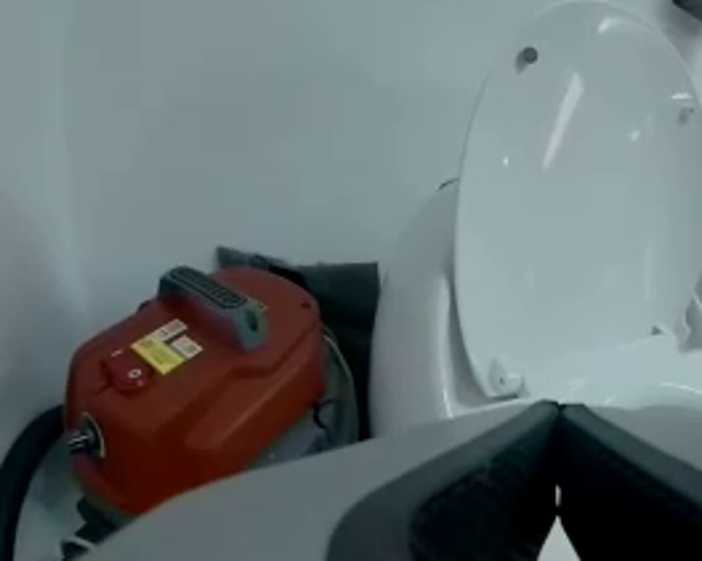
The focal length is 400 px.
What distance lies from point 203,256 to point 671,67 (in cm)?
73.9

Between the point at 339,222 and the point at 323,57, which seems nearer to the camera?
the point at 323,57

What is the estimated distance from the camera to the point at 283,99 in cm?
61.1

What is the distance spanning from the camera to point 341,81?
1.973 feet

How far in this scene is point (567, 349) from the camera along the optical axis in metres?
0.382

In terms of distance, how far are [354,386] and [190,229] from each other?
36.5cm

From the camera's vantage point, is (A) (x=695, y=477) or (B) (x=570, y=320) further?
(B) (x=570, y=320)

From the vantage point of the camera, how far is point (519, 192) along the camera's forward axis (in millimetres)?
338

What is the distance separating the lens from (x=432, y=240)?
365 mm

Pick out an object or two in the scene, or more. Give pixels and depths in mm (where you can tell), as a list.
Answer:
- red machine (184,370)
- lid (586,190): 354 mm

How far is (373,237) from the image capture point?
724 mm

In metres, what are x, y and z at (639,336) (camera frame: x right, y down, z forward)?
(0.333, 0.082, 0.399)

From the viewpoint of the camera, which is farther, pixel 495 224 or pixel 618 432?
pixel 495 224

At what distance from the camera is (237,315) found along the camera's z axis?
408mm

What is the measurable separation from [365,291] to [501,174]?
316mm

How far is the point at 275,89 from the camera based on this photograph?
60.2 cm

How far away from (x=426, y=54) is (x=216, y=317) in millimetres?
485

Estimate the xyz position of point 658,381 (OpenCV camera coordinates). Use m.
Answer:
(0.310, 0.125, 0.342)
